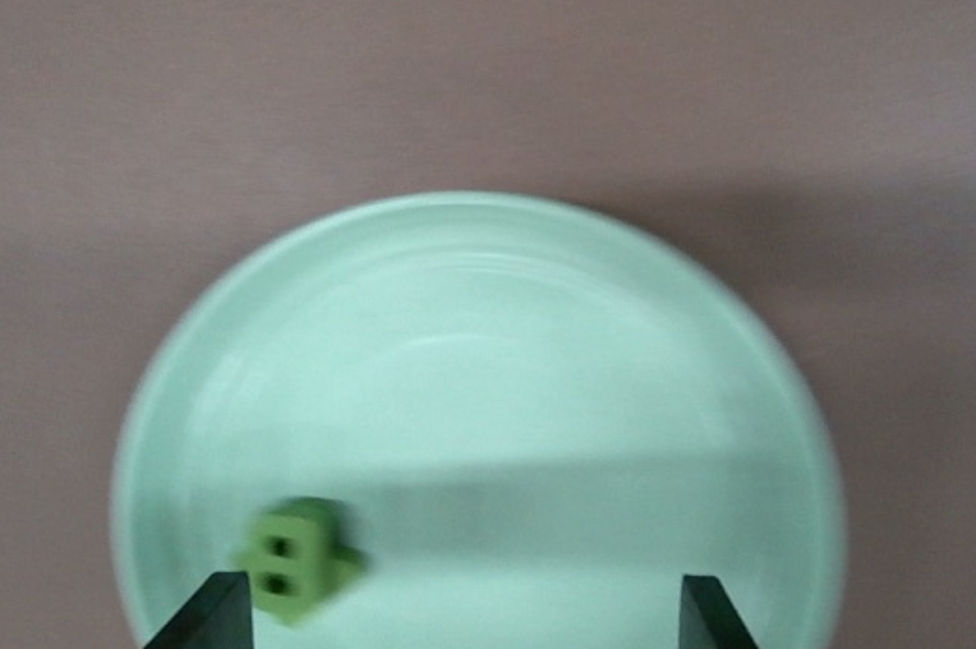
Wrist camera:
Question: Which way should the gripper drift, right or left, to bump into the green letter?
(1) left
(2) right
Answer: 1

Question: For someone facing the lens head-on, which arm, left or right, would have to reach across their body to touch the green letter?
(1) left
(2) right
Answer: 1

